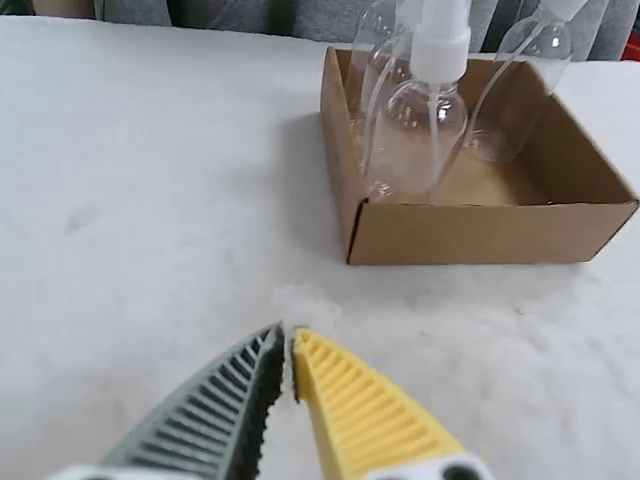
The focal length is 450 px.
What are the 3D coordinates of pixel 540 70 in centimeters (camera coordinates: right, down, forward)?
(13.9, -10.8, 28.7)

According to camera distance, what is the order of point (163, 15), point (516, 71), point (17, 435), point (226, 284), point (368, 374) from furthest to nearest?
point (163, 15), point (516, 71), point (226, 284), point (17, 435), point (368, 374)

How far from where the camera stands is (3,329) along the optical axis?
0.207 m

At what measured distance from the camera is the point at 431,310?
24.2 cm

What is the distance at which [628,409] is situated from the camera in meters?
0.217

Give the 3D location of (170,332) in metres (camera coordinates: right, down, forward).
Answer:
(-0.072, 0.044, 0.216)

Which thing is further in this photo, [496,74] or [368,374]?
[496,74]

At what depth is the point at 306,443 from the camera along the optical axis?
0.624 feet

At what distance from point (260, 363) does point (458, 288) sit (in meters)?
0.171

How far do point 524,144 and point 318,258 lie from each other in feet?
0.602

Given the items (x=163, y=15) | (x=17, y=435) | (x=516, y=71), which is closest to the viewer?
(x=17, y=435)

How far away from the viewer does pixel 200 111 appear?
0.335m

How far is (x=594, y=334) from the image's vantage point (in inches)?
9.60

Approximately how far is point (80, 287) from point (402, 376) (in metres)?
0.165

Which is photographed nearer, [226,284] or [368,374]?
[368,374]

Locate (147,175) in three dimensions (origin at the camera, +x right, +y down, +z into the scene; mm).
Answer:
(-109, -41, 284)

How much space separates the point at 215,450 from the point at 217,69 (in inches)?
13.73

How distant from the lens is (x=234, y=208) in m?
0.274

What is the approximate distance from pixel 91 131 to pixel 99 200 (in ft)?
0.222

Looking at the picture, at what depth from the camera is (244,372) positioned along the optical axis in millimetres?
106

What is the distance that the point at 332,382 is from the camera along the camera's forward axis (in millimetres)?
108
